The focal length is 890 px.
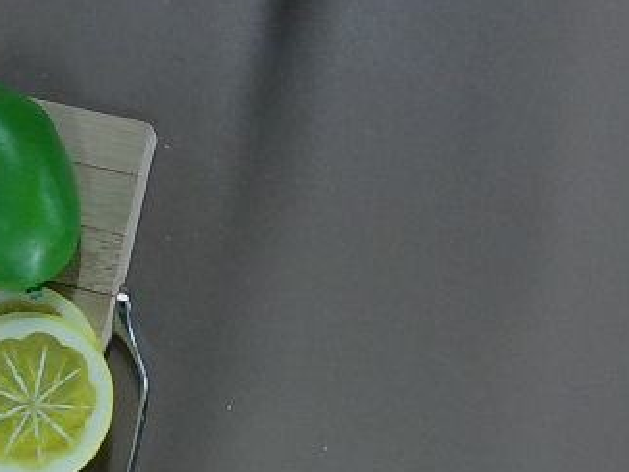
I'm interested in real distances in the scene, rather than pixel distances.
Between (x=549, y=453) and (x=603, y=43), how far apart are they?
158mm

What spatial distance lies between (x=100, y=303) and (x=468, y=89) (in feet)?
0.53

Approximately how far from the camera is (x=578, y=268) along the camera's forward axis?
1.147 feet

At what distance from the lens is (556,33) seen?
36.2 cm

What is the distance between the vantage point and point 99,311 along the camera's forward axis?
31.7cm

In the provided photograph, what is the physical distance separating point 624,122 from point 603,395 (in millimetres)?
105

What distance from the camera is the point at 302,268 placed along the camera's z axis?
341 millimetres

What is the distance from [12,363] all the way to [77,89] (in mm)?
111

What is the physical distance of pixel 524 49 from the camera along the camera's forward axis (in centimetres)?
36.0

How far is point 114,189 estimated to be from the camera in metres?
0.32

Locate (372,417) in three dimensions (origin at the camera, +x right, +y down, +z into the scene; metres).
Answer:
(0.022, 0.068, 0.335)

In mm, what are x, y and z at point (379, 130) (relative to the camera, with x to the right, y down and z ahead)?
(25, -40, 351)

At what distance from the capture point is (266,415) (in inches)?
13.08

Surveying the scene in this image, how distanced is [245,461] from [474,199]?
0.13 m

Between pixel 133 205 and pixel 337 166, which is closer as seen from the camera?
pixel 133 205

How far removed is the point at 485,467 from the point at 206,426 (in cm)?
10.6

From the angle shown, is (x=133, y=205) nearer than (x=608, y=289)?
Yes

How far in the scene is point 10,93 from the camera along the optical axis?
11.56 inches

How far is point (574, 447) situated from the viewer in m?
0.34

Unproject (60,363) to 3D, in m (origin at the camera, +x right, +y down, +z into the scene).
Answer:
(-0.087, 0.044, 0.298)
